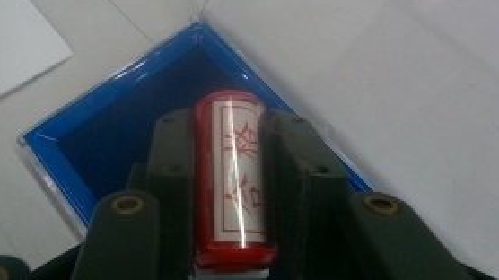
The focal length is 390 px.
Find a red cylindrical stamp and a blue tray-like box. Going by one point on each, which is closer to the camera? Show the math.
Red cylindrical stamp: at (236, 252), depth ~ 8.1 cm
Blue tray-like box: at (85, 146), depth ~ 13.8 cm
Compare the depths: 8.1 < 13.8
Closer to the camera: red cylindrical stamp
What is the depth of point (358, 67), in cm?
17.4
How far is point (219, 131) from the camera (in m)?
0.092
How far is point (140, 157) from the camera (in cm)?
13.7
